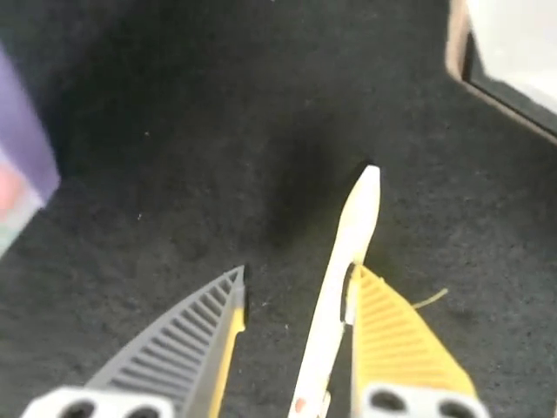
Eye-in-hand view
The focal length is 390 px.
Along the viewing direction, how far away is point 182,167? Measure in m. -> 0.155 meters
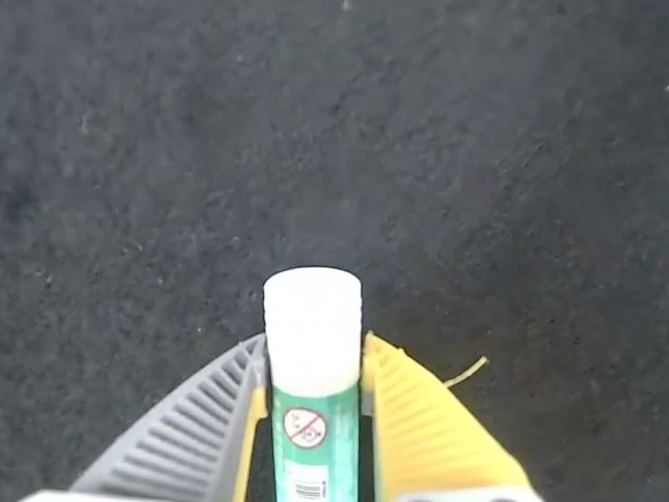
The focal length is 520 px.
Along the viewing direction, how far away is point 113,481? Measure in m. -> 0.087 meters
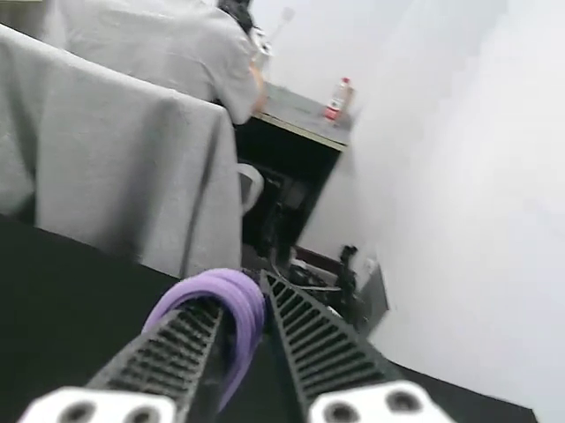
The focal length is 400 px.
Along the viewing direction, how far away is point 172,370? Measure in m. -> 0.087 meters
